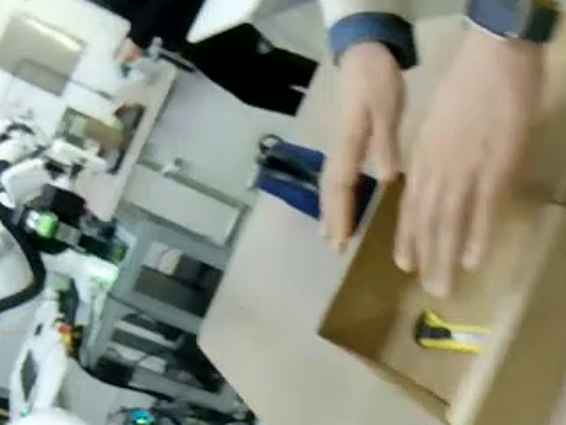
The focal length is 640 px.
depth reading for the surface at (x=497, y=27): 16.1in
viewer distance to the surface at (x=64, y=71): 235.1in
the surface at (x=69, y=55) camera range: 235.4in
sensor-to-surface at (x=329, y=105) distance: 40.9in
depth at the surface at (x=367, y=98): 22.3in
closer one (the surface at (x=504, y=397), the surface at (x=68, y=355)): the surface at (x=504, y=397)
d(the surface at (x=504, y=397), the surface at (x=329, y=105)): 26.7in
